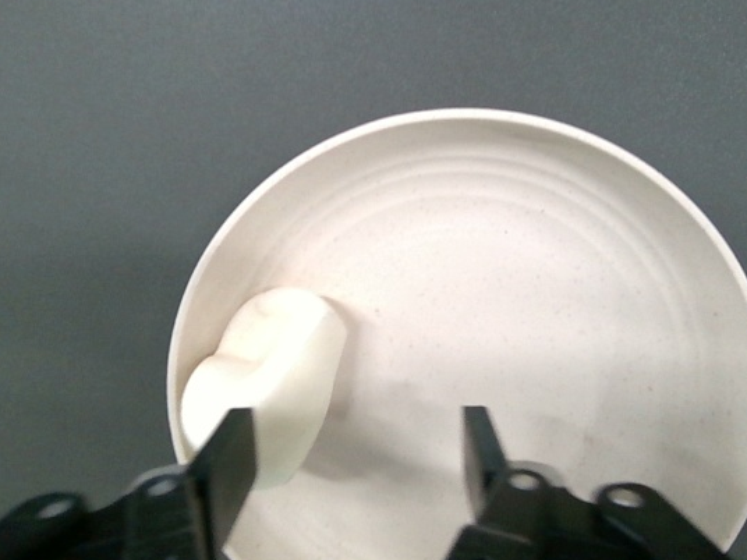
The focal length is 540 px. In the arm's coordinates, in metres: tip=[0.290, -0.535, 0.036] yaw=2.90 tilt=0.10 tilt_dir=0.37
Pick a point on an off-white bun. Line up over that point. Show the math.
Off-white bun: pixel (268, 382)
Going straight down, the gripper lands at: (375, 399)
Gap right in the image ~ -0.029 m
Gap up in the image ~ 0.021 m
Image right, in the arm's axes = (cos(yaw), sin(yaw)) = (cos(2.90), sin(2.90)) = (-0.971, 0.239)
Image up, in the arm's axes = (-sin(yaw), cos(yaw)) = (-0.239, -0.971)
Move = gap right * image right + gap up * image up = -0.029 * (-0.971, 0.239) + 0.021 * (-0.239, -0.971) = (0.023, -0.027) m
Target = tip + move = (0.290, -0.535) + (0.023, -0.027) = (0.313, -0.562) m
Distance to move = sqrt(0.023**2 + (-0.027)**2) = 0.035 m
Lined up to begin with (within 0.02 m)? 0.035 >= 0.02, so no
